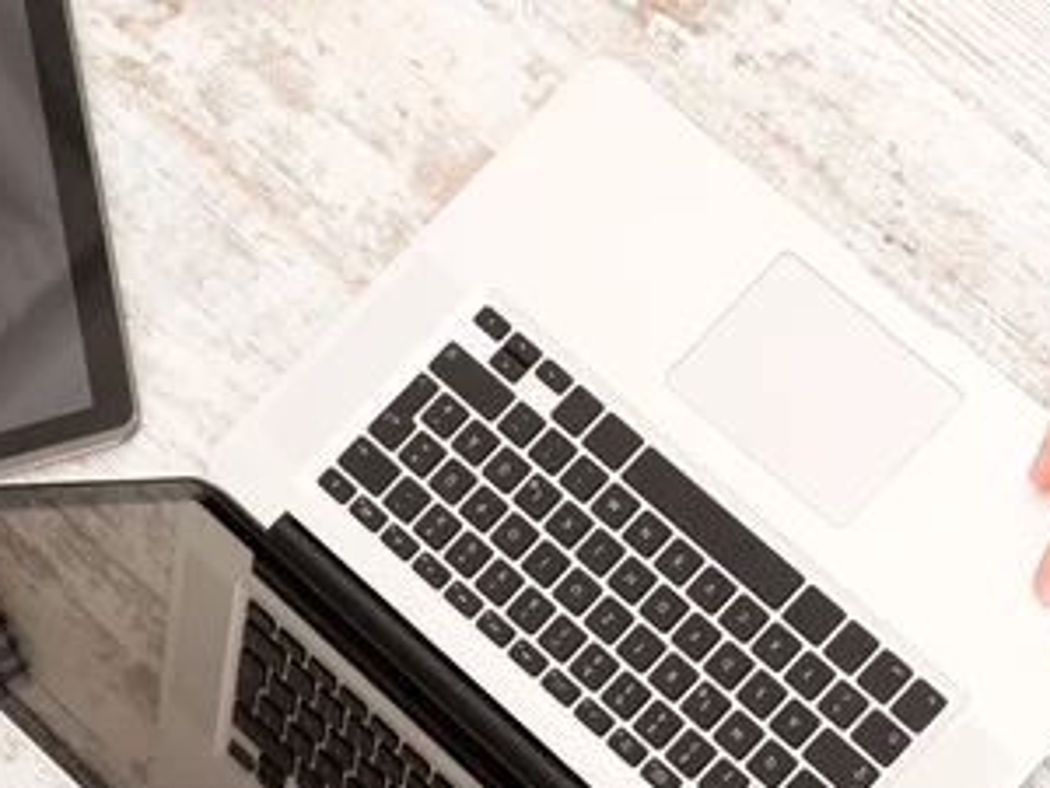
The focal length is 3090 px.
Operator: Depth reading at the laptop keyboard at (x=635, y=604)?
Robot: 131 cm.
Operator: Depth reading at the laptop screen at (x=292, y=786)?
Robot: 131 cm.
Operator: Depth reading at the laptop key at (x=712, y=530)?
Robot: 131 cm.
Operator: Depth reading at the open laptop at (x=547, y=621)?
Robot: 131 cm.
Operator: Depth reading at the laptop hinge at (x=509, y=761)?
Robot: 131 cm.
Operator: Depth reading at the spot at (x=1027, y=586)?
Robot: 130 cm.
